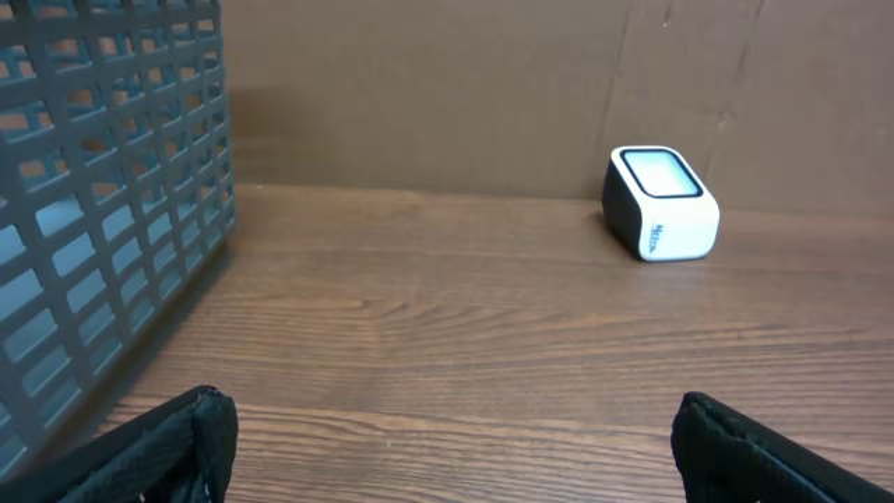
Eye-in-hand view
<question>Let me know the depth of the white barcode scanner. [centimetres]</question>
<answer>46.3 centimetres</answer>
<question>Let's figure out how wide the white barcode scanner is. [centimetres]</question>
<answer>11.8 centimetres</answer>
